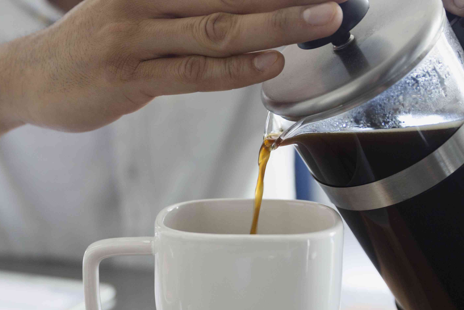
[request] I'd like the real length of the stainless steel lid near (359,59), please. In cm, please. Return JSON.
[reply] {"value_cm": 9.4}
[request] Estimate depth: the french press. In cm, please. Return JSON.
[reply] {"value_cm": 42.7}
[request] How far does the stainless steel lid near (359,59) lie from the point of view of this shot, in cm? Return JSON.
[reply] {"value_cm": 40.6}
